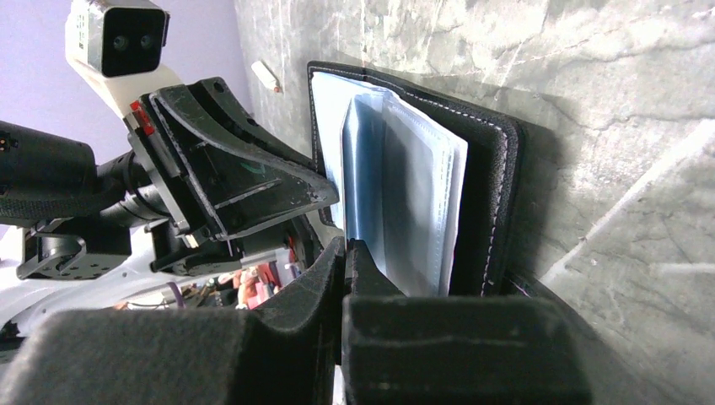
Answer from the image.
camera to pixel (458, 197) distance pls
About 10.7 centimetres
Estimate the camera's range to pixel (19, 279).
About 30.1 centimetres
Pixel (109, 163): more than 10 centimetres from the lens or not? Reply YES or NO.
YES
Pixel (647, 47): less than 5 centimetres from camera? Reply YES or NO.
NO
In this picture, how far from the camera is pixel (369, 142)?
About 15.7 centimetres
